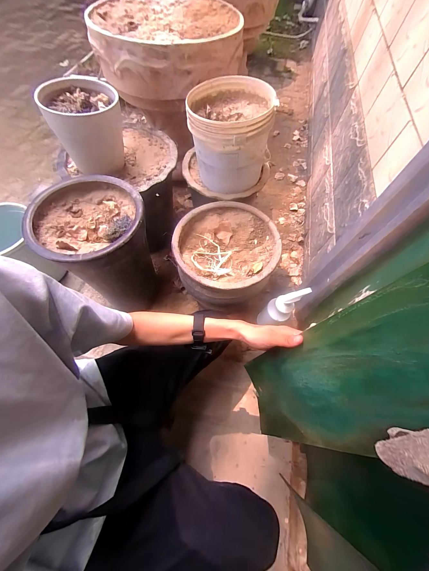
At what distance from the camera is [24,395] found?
0.236 metres

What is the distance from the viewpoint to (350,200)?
708 mm

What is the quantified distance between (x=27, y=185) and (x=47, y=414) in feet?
4.714

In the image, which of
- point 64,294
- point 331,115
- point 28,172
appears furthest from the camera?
point 28,172

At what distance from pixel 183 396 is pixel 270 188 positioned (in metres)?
1.142

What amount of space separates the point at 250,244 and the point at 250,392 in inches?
20.84

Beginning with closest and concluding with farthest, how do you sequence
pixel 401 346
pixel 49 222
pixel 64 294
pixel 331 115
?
pixel 401 346 < pixel 64 294 < pixel 49 222 < pixel 331 115

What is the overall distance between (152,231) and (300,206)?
80.6 centimetres

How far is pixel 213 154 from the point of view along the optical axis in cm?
65.5

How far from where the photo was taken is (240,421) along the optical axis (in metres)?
0.761

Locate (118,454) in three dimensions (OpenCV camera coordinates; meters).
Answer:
(-0.189, 0.333, 0.437)

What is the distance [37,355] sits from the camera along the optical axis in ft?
0.839

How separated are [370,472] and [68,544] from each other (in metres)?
0.568

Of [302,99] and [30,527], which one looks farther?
[302,99]

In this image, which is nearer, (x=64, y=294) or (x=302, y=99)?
(x=64, y=294)

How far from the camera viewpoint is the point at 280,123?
1534 mm

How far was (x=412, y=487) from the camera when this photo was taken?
0.396 metres

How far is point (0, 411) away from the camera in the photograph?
0.213 m

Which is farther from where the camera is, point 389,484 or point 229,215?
point 229,215

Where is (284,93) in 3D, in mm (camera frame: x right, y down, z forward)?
(554, -1513, 1733)

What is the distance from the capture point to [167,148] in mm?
807

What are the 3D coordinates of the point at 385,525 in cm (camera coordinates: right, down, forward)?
(28.6, 40.3, 37.1)

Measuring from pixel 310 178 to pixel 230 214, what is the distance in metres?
0.773
